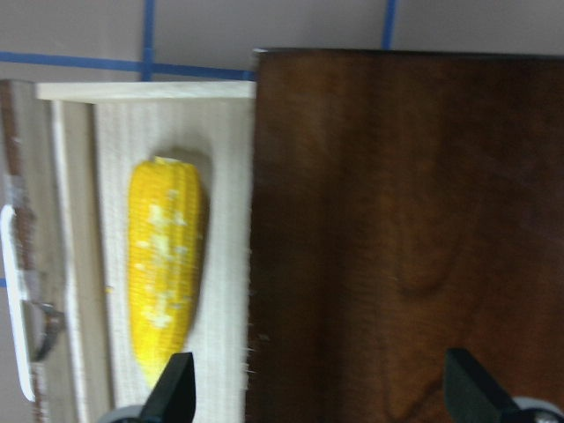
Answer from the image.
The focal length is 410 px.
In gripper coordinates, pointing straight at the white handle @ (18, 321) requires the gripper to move down.
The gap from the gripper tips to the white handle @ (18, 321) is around 22 cm.
